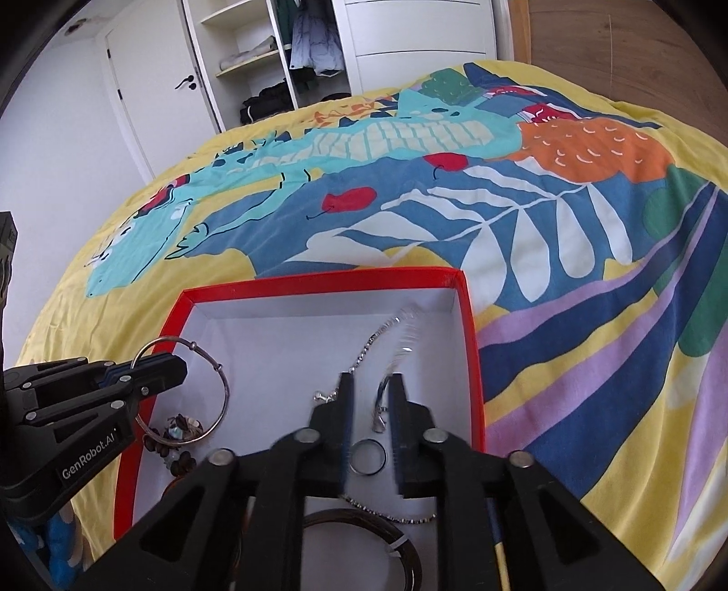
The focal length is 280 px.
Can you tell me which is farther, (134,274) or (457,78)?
(457,78)

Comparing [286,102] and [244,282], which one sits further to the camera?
[286,102]

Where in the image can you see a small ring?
(367, 457)

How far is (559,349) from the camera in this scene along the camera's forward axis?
0.440 ft

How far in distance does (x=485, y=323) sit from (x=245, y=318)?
0.168 metres

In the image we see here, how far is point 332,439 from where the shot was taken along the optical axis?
0.259 ft

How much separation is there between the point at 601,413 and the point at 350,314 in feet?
0.546

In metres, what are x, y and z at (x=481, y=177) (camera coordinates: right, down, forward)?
(0.126, -0.151, 0.277)

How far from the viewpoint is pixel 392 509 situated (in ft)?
0.367

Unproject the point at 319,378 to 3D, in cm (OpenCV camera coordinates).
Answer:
(-3.1, 4.1, 16.4)

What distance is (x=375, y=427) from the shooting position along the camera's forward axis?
0.141m

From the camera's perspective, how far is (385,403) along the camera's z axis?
0.149 meters

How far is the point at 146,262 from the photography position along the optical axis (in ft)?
1.046

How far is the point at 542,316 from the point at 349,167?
0.312m

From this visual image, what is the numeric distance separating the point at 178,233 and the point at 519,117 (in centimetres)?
59.5

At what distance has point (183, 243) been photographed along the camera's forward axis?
1.034ft

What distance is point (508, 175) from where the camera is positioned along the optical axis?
0.891ft

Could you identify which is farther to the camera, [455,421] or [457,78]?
[457,78]
